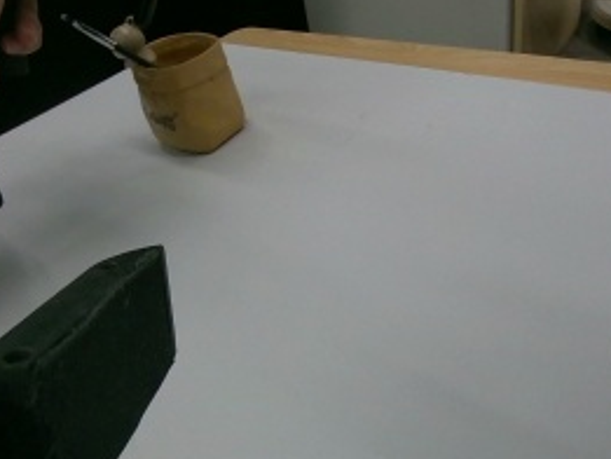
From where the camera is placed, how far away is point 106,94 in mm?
591

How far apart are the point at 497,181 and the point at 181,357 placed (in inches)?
8.69

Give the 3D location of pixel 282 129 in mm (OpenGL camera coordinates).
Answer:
(-19, 85, -437)

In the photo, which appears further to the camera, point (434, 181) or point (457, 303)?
point (434, 181)

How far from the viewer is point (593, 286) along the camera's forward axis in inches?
9.60

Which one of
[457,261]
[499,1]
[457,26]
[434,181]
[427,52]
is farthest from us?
[457,26]

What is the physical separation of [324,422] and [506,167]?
0.21 metres

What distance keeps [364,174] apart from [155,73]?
6.92 inches

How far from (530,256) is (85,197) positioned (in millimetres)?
337

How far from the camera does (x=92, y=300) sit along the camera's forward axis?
75mm

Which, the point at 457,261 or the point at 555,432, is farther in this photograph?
the point at 457,261

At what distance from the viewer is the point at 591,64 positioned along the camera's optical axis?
0.45 meters

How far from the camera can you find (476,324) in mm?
244

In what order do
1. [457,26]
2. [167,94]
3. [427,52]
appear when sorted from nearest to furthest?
[167,94]
[427,52]
[457,26]

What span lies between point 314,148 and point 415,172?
90 millimetres

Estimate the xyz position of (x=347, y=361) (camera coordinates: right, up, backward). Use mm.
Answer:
(21, -64, -245)

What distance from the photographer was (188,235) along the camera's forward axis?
35.2 centimetres

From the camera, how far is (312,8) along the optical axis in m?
1.75

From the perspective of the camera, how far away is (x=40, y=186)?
451 millimetres

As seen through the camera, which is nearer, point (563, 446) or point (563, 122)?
point (563, 446)

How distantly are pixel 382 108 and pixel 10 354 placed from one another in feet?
1.30

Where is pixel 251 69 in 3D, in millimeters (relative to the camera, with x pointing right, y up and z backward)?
(-57, 174, -559)

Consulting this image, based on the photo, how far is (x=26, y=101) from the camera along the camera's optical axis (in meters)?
1.18
